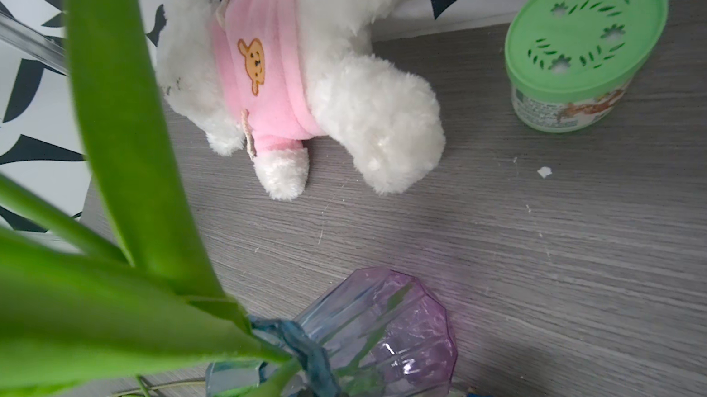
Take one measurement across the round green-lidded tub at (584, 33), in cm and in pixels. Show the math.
Physical size ≈ 6.8 cm
Edges: (523, 6), (631, 78)
Size in the image = √((631 - 523)² + (78 - 6)²) = 130 px
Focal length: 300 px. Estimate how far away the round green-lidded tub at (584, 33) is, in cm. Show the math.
Depth = focal length · physical size / size in the image = 300 · 6.8 / 130 = 15.7 cm
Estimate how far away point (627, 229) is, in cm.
17.7
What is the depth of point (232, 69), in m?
0.262
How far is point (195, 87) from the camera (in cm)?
26.5
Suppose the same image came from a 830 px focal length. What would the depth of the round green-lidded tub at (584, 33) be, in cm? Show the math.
Depth = focal length · physical size / size in the image = 830 · 6.8 / 130 = 43.4 cm
